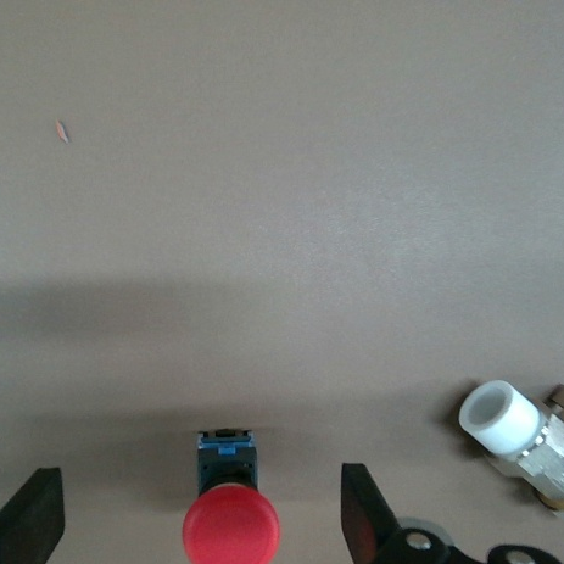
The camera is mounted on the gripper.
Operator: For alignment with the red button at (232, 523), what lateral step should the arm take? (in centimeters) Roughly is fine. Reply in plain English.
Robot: Best guess: 1 cm right.
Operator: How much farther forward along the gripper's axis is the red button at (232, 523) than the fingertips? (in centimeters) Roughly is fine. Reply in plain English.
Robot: 2 cm along the approach axis.
